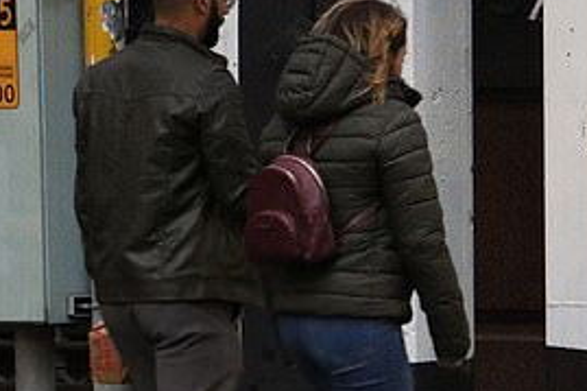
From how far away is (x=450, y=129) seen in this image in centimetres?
1887

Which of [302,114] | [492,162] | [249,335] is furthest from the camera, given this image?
[492,162]

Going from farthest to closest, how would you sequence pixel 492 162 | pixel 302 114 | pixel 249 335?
pixel 492 162, pixel 249 335, pixel 302 114

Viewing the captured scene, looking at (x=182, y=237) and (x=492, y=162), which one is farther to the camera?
(x=492, y=162)

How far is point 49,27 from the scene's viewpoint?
19.5 metres

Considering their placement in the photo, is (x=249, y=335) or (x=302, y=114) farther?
(x=249, y=335)

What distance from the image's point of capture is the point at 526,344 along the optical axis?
25.7m

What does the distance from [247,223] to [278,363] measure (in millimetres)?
3834

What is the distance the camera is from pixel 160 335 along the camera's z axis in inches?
617

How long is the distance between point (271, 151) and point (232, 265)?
36cm

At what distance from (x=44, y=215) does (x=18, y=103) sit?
36cm

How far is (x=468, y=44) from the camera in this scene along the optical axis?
19.1m

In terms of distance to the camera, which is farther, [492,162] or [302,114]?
[492,162]

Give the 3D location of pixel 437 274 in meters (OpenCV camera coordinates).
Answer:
(0.35, 0.19, 15.12)

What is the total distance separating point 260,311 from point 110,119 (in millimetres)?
3513

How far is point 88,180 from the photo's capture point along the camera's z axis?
626 inches

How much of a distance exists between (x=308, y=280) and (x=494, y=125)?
34.3 ft

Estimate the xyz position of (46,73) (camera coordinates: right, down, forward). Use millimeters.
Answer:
(-765, -379, 19560)

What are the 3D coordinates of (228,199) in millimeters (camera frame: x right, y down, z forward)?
(-162, 11, 15542)

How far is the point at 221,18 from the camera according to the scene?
1602cm

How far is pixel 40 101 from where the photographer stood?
64.3 feet

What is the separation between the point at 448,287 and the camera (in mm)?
15175

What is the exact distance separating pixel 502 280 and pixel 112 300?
1001 centimetres
